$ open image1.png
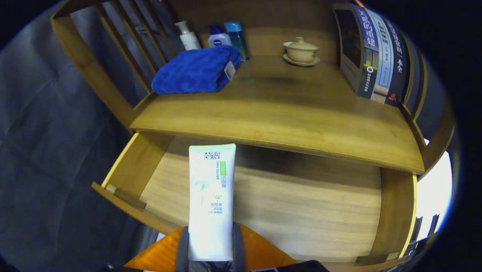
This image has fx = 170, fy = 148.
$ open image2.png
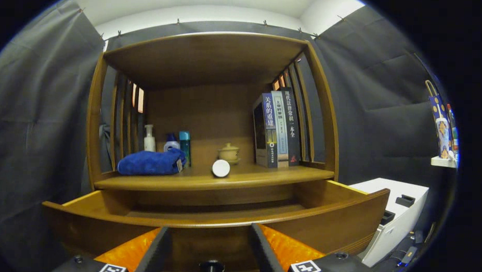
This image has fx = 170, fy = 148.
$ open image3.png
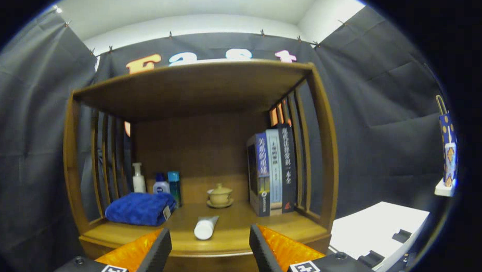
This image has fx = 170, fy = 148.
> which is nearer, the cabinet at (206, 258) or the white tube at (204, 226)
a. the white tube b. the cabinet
b.
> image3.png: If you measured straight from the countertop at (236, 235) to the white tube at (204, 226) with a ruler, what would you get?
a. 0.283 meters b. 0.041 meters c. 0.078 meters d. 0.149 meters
c.
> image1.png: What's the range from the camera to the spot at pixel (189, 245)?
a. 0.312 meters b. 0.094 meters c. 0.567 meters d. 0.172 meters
b.
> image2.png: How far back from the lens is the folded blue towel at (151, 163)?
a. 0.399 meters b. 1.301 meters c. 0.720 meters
a.
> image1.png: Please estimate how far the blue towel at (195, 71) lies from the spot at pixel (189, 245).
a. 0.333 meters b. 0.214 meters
a.
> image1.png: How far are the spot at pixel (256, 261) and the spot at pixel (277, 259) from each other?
0.012 meters
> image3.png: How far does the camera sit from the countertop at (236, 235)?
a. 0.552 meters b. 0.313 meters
b.
